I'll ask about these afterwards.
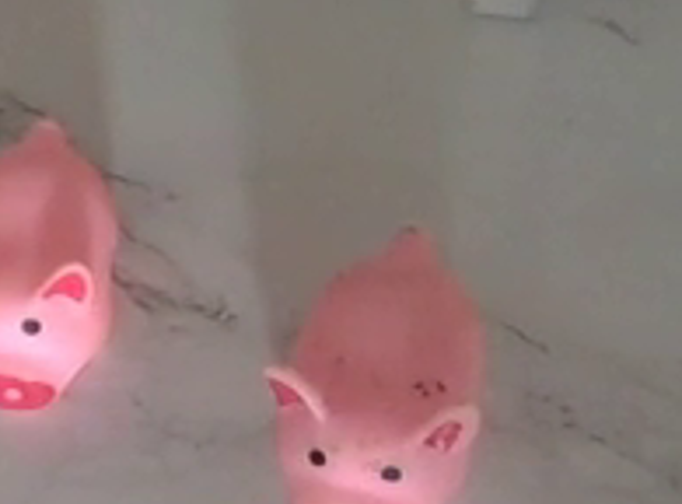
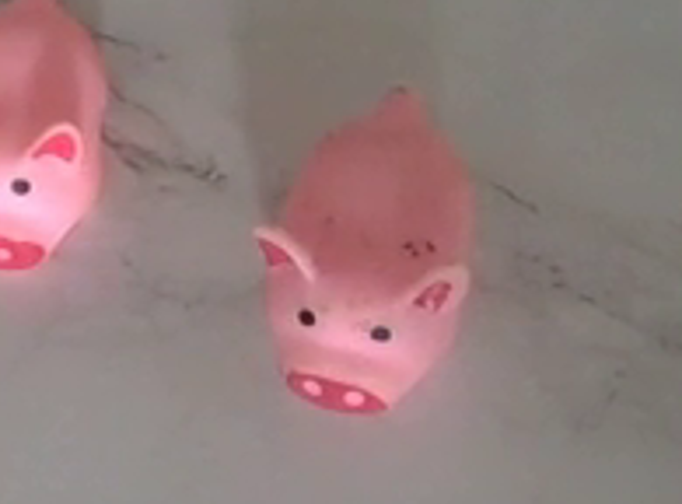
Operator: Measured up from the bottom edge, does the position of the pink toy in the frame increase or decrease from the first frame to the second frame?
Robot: increase
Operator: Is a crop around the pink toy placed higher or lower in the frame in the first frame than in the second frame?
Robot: lower
